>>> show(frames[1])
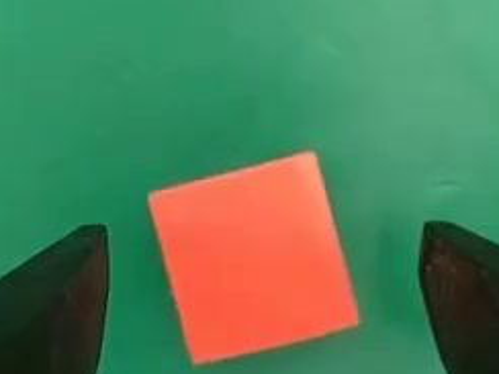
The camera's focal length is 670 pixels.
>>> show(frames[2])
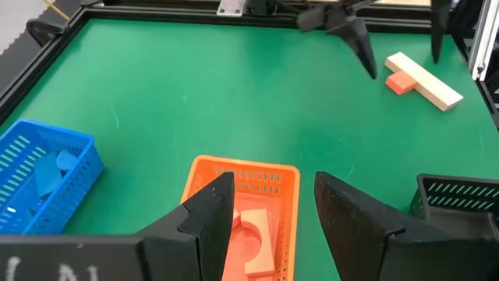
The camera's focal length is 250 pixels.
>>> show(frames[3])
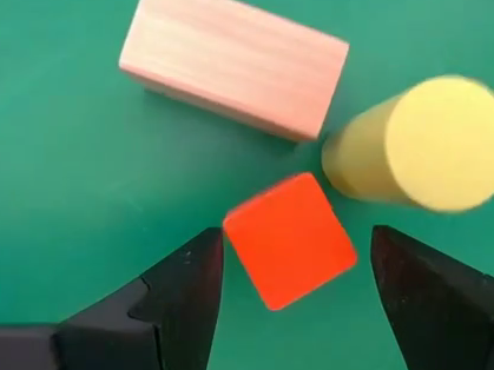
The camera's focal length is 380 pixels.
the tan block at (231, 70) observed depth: 10.3 centimetres.
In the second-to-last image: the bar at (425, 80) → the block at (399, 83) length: 3.8 centimetres.
